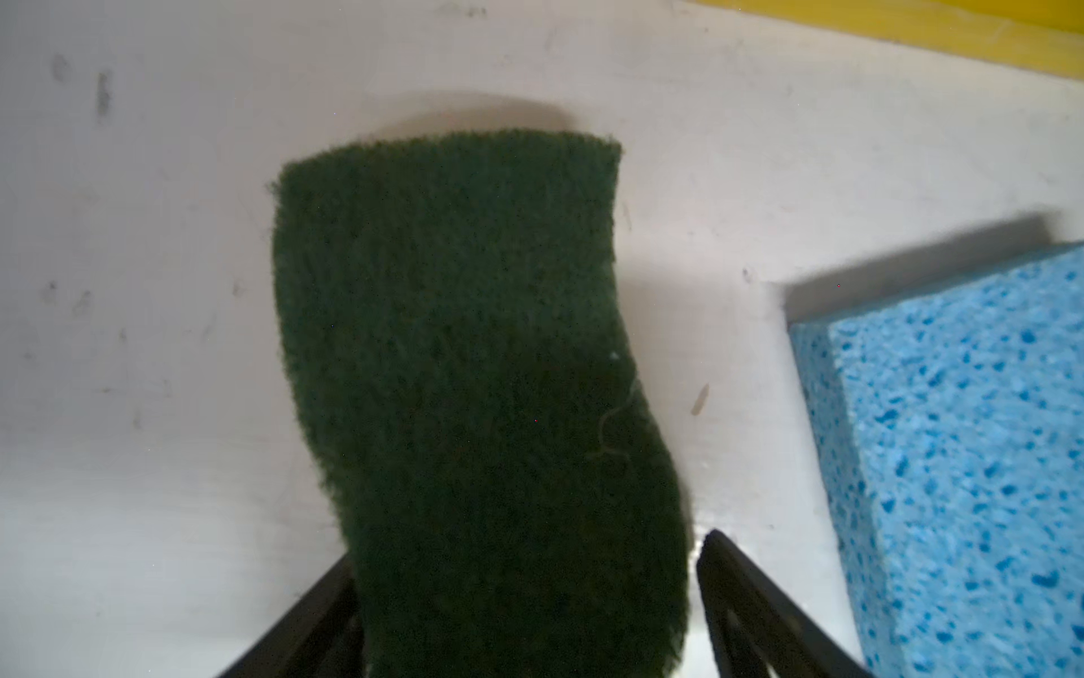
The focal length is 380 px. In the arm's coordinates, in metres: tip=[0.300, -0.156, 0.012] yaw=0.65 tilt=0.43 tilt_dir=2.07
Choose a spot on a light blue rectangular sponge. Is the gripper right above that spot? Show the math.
Light blue rectangular sponge: at (950, 446)
Where the gripper would land: (539, 538)
Error right in the picture ≈ 0.094 m
Error up in the picture ≈ 0.025 m
Picture right, in the arm's axes = (cos(yaw), sin(yaw)) = (cos(0.65), sin(0.65)) = (0.796, 0.605)
Picture up, in the arm's axes = (-sin(yaw), cos(yaw)) = (-0.605, 0.796)
Move = error right · picture right + error up · picture up = 0.094 · (0.796, 0.605) + 0.025 · (-0.605, 0.796) = (0.060, 0.077) m
New position = tip + move = (0.300, -0.156) + (0.060, 0.077) = (0.360, -0.079) m
Distance to move = √(0.060² + 0.077²) = 0.098 m
Lined up (within 0.02 m)? 0.098 ≥ 0.02, so no
